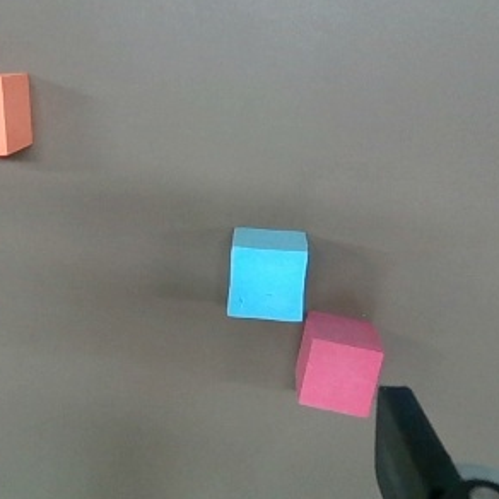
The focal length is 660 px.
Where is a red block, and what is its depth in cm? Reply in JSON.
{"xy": [339, 363], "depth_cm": 53.0}
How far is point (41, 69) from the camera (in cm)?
56.8
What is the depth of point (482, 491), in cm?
10.4
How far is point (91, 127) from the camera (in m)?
0.574
